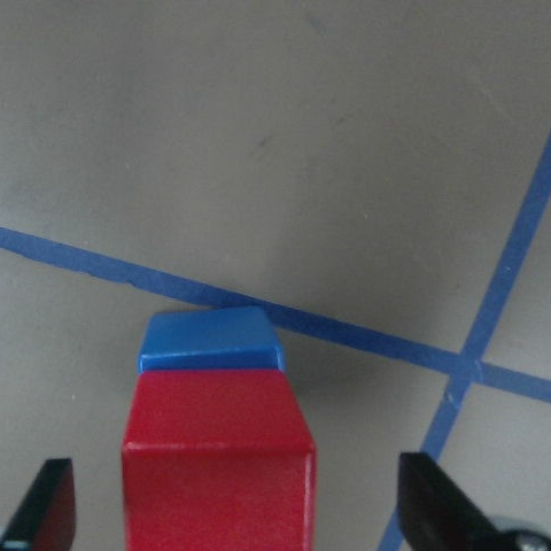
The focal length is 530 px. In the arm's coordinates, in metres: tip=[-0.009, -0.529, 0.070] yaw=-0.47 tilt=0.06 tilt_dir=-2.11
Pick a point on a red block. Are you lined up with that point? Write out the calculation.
Red block: pixel (219, 458)
Going straight down, the gripper lands at: (233, 471)
Gap right in the picture: about -0.005 m
Gap up in the picture: about 0.016 m
Picture right, in the arm's axes = (cos(yaw), sin(yaw)) = (cos(-0.47), sin(-0.47)) = (0.892, -0.453)
Picture up, in the arm's axes = (-sin(yaw), cos(yaw)) = (0.453, 0.892)
Move = gap right * picture right + gap up * picture up = -0.005 * (0.892, -0.453) + 0.016 * (0.453, 0.892) = (0.003, 0.017) m
Goal = tip + move = (-0.009, -0.529) + (0.003, 0.017) = (-0.006, -0.512) m
Length of the move = sqrt(0.003^2 + 0.017^2) = 0.017 m
Lined up (within 0.02 m)? 0.017 < 0.02, so yes
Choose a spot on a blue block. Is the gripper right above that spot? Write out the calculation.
Blue block: pixel (210, 342)
Going straight down, the gripper lands at: (233, 471)
Gap right in the picture: about -0.006 m
Gap up in the picture: about 0.031 m
Picture right, in the arm's axes = (cos(yaw), sin(yaw)) = (cos(-0.47), sin(-0.47)) = (0.892, -0.453)
Picture up, in the arm's axes = (-sin(yaw), cos(yaw)) = (0.453, 0.892)
Move = gap right * picture right + gap up * picture up = -0.006 * (0.892, -0.453) + 0.031 * (0.453, 0.892) = (0.009, 0.030) m
Goal = tip + move = (-0.009, -0.529) + (0.009, 0.030) = (0.000, -0.499) m
Length of the move = sqrt(0.009^2 + 0.030^2) = 0.031 m
Lined up (within 0.02 m)? 0.031 >= 0.02, so no
